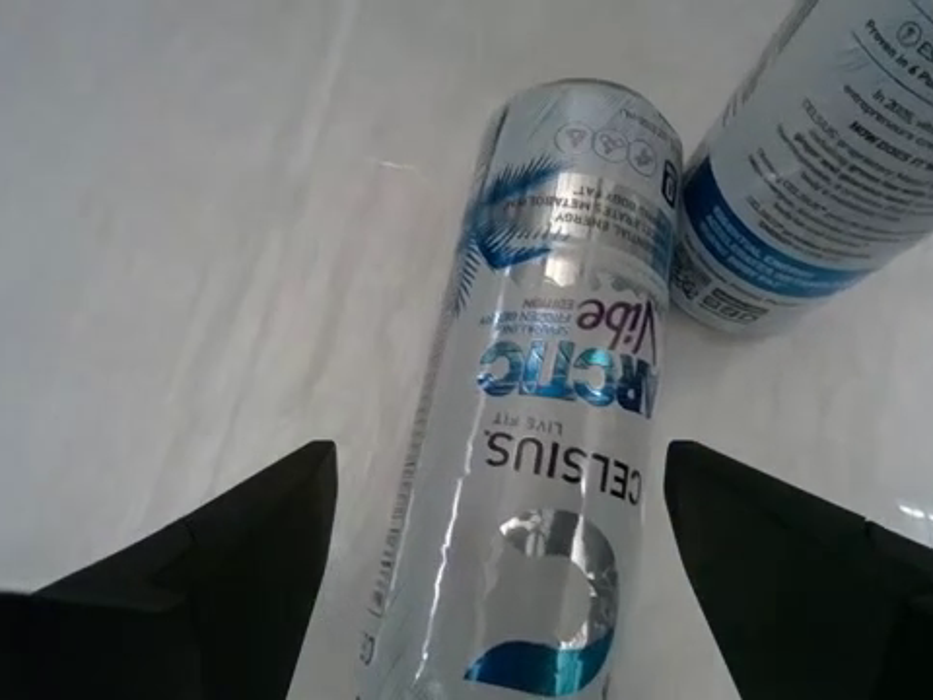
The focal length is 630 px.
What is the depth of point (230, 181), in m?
0.206
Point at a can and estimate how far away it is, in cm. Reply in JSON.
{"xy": [508, 555], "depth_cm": 12.0}
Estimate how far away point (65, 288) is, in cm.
19.1
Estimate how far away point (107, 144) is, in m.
0.208
